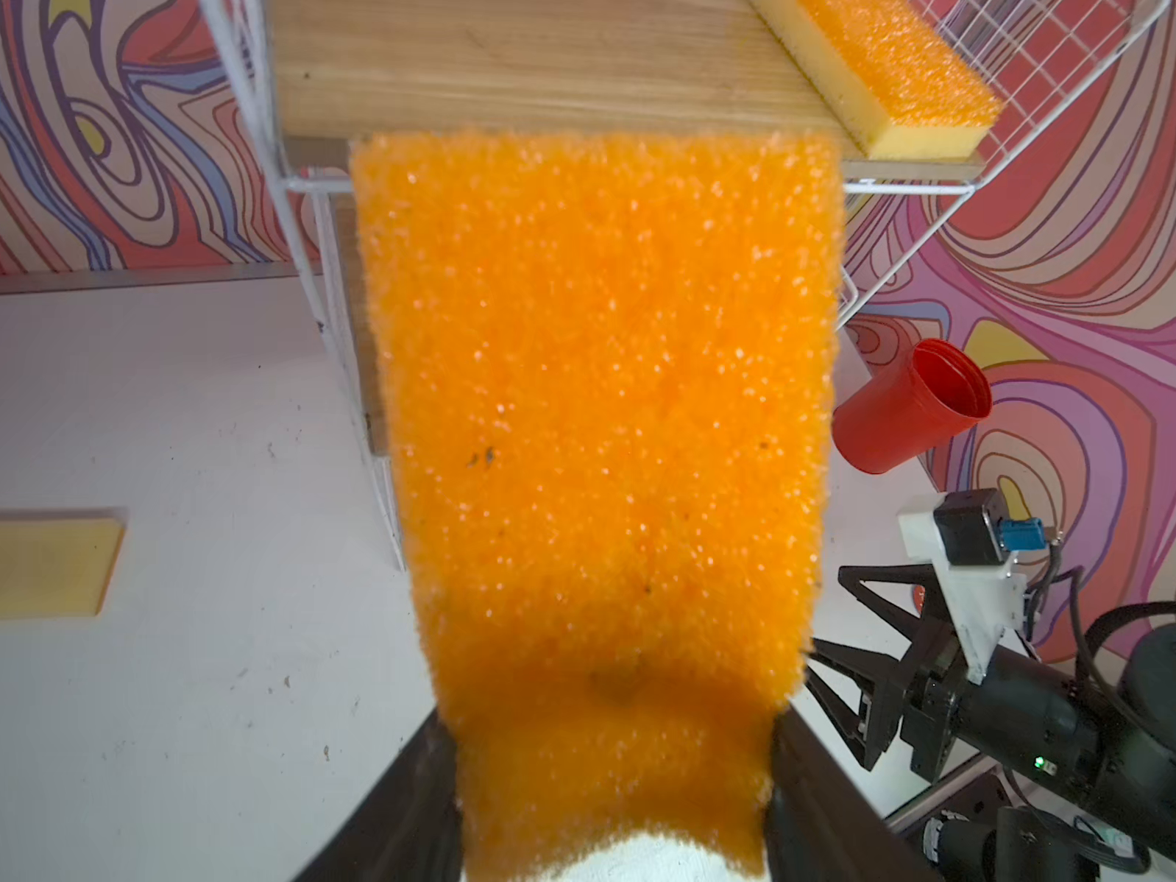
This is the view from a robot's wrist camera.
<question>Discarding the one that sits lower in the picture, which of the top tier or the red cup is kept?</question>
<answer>the top tier</answer>
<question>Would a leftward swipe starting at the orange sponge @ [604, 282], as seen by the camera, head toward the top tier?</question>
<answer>yes</answer>
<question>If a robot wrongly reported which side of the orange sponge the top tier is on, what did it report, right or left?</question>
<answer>right</answer>
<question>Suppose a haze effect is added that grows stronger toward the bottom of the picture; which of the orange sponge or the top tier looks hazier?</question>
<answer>the orange sponge</answer>
